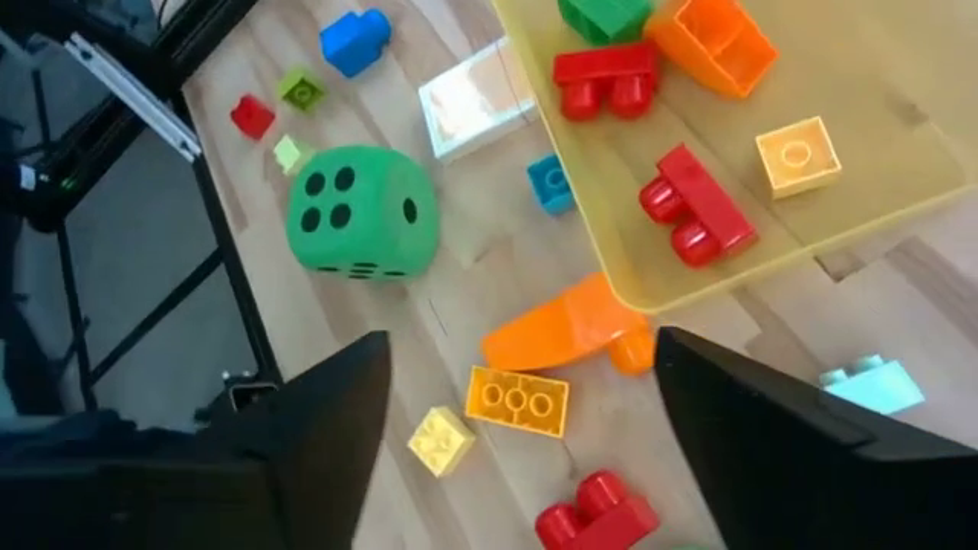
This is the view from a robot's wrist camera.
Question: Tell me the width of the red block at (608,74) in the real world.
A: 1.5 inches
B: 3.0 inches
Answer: A: 1.5 inches

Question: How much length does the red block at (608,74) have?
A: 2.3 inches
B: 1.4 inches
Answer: A: 2.3 inches

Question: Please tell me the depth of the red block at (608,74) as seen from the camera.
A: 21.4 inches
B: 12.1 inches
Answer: B: 12.1 inches

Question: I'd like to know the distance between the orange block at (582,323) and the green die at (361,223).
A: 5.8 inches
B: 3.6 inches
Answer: A: 5.8 inches

